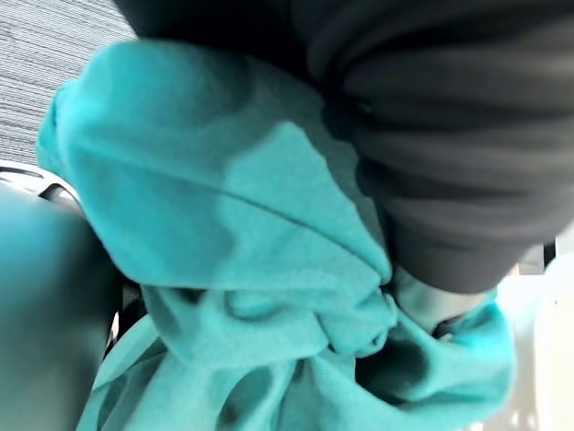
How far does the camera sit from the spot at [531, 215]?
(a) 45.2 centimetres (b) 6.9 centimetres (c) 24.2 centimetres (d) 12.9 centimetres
(b)
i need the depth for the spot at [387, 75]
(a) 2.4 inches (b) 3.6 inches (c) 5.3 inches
(a)
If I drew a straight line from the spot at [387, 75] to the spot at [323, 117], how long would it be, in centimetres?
2.1 centimetres
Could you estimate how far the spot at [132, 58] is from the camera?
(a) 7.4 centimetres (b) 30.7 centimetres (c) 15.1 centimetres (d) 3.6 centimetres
(a)
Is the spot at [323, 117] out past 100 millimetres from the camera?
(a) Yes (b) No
(b)
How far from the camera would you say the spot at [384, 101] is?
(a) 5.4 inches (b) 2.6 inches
(b)
